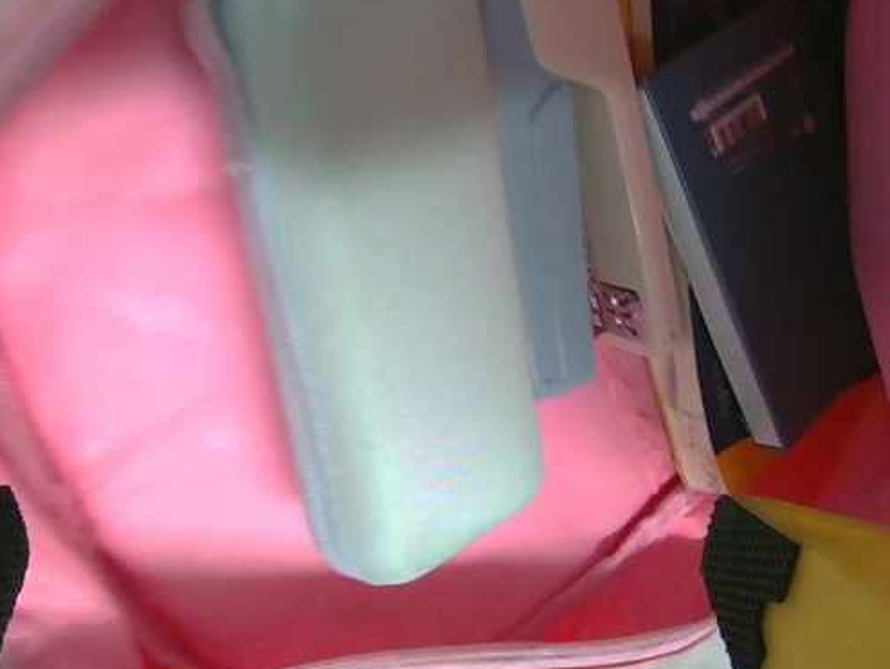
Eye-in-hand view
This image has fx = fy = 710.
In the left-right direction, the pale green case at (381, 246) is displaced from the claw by 0.4 cm right.
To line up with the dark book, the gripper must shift right.
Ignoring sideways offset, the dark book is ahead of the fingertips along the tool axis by 17.1 cm.
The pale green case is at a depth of 18.8 cm.
